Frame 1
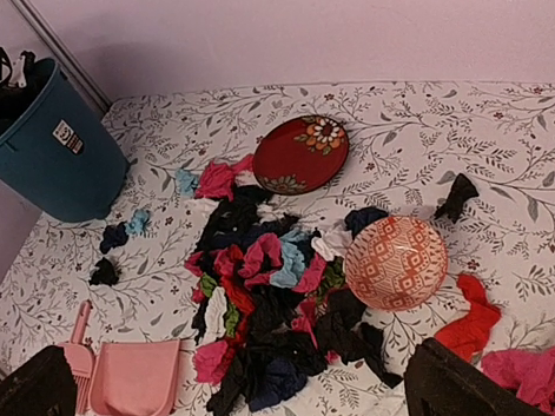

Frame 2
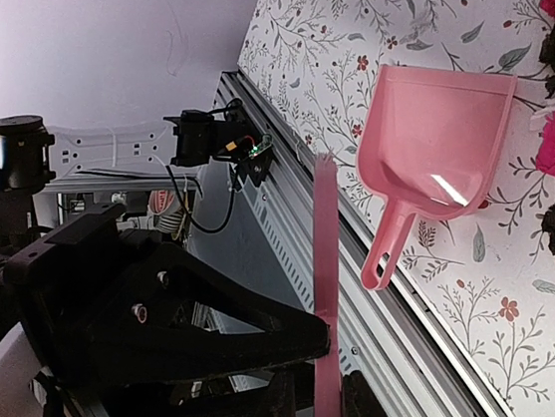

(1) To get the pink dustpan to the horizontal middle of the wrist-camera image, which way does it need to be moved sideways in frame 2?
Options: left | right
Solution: left
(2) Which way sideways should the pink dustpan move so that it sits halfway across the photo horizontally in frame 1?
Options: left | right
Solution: right
